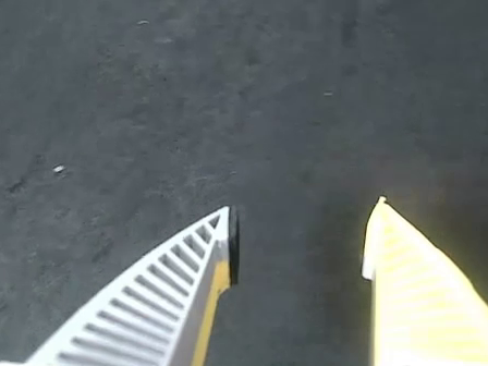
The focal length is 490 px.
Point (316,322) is 0.0cm above the floor.
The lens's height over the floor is 17.6cm.
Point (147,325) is 8.4cm above the floor.
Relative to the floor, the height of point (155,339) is 8.6cm.
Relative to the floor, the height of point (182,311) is 8.0cm.
